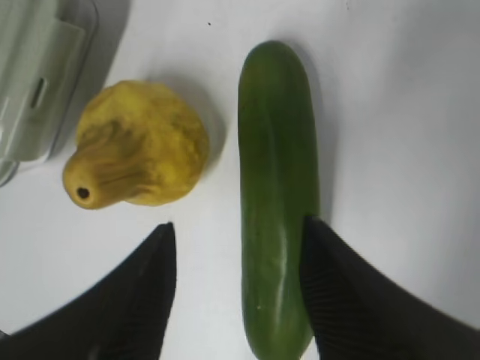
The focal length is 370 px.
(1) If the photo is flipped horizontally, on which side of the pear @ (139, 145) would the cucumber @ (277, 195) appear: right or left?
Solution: left
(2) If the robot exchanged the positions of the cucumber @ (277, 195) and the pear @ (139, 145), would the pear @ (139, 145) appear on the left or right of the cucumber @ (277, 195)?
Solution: right
